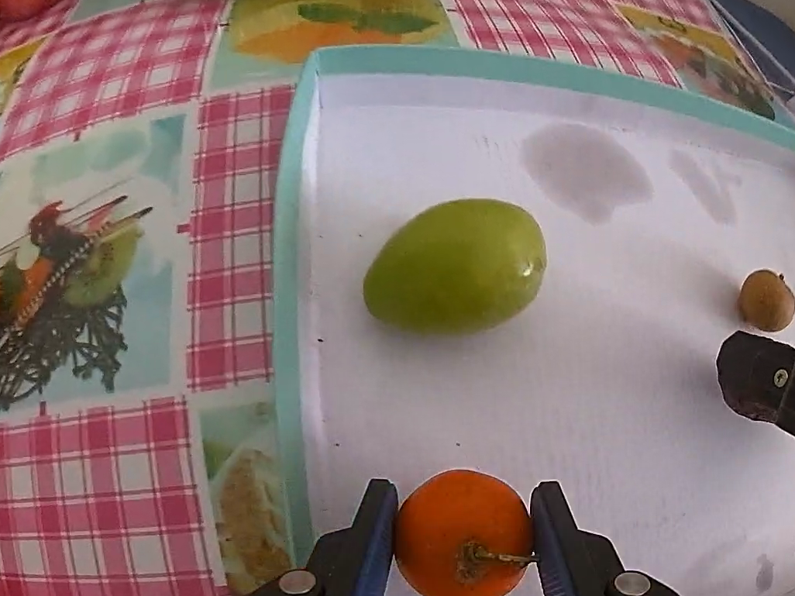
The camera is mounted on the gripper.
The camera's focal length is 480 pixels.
To line the small round tan fruit located at 766,301 up horizontally with the green fruit located at 454,265 in the image, which way should it slide, left or right?
(1) right
(2) left
2
To slide the green fruit located at 454,265 horizontally in the image until it touches the small round tan fruit located at 766,301, which way does the green fruit located at 454,265 move, right or left?
(1) right
(2) left
1
Suppose the small orange fruit located at 462,538 and the small round tan fruit located at 766,301 traded spots. Would the small orange fruit located at 462,538 then be farther from the camera than the small round tan fruit located at 766,301?
(1) no
(2) yes
2
